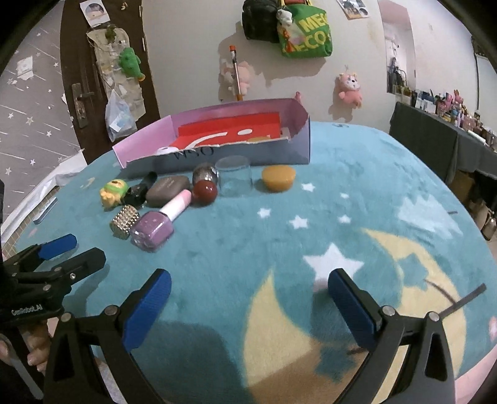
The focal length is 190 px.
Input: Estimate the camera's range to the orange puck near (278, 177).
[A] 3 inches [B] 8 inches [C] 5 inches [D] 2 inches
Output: [B]
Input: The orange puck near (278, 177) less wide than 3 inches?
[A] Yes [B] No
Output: [A]
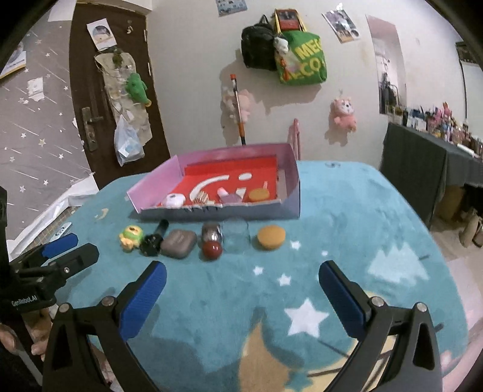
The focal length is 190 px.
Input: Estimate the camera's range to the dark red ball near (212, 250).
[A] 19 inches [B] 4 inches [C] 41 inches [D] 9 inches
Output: [D]
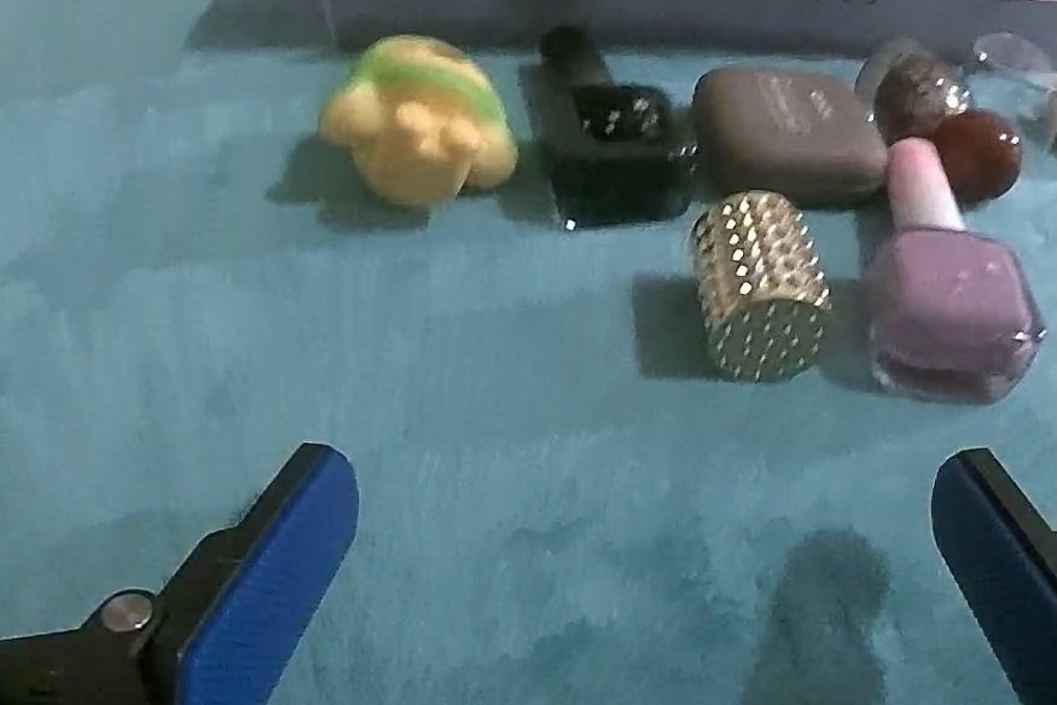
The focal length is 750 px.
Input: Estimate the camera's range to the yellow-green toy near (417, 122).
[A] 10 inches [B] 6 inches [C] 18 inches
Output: [B]
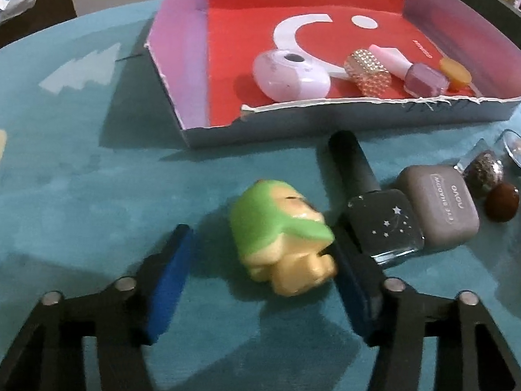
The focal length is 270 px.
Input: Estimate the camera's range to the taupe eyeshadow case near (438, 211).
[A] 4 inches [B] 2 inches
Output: [A]
